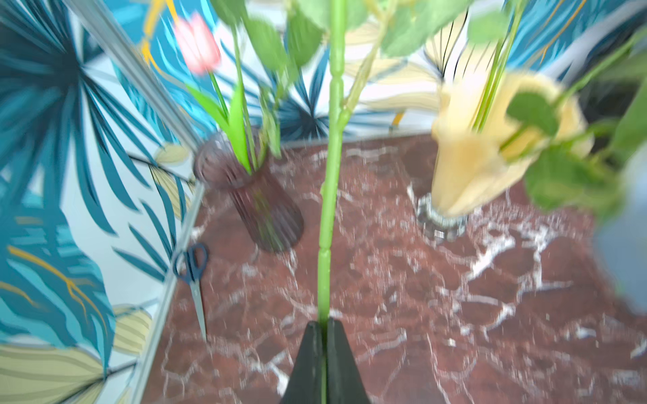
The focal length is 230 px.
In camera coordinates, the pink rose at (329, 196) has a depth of 8.4 cm.
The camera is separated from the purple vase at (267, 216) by 35.1 cm.
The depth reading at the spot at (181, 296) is 41.7 cm.
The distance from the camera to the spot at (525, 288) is 35.7 cm.
